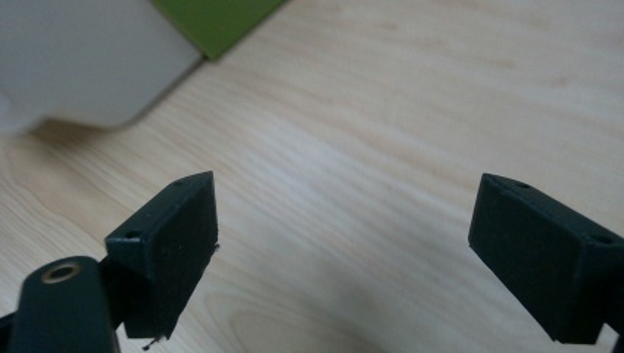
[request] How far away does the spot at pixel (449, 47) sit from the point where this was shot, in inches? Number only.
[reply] 8.9
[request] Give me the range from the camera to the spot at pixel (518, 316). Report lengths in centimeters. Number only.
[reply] 13.3
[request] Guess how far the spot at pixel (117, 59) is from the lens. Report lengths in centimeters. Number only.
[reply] 16.7
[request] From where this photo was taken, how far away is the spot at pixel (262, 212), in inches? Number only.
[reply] 6.3
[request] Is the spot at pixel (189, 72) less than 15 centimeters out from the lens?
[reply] No
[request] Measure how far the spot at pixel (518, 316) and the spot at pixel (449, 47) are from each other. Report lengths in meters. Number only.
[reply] 0.178
